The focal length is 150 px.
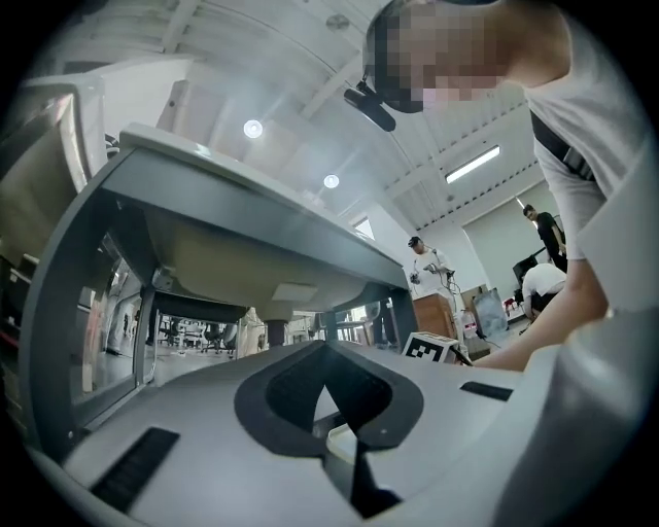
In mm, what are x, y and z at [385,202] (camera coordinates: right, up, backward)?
(1066, 1095, -2570)

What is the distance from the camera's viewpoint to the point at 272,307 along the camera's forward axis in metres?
0.30

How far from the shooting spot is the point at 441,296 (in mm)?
989

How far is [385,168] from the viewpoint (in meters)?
2.20

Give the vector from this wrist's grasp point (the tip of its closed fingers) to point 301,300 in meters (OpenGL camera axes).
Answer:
(-0.062, -0.027, -0.214)

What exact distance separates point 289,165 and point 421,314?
480.9 centimetres

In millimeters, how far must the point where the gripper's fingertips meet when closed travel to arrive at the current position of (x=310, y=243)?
144

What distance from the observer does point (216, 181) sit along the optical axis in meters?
0.15

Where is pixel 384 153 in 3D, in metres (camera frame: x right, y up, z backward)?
(0.883, 1.658, -1.972)

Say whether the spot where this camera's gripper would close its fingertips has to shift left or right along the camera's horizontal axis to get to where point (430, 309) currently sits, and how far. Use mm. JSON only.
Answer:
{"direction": "right", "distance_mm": 733}

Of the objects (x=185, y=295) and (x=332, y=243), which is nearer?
(x=332, y=243)

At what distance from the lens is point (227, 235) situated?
154mm

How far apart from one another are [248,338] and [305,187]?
463.6 cm

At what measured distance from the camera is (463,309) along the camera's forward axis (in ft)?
8.32

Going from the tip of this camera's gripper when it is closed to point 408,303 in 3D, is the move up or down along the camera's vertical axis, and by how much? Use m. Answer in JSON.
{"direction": "down", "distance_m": 0.069}

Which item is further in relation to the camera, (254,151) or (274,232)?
(254,151)

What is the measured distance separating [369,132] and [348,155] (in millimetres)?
437

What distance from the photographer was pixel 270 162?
4004 millimetres

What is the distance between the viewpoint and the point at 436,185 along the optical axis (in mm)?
2498

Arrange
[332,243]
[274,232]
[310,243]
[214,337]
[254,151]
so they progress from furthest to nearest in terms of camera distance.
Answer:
[254,151]
[214,337]
[332,243]
[310,243]
[274,232]

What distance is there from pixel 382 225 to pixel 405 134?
318.1cm

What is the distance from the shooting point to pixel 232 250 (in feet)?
0.61

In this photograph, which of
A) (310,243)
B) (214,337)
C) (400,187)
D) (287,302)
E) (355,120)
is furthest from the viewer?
(214,337)

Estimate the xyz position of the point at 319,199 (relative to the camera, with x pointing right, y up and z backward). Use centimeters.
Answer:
(-23.9, 230.5, -531.7)

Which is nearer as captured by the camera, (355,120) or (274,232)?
(274,232)

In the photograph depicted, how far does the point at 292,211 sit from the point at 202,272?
175mm

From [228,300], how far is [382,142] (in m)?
2.58
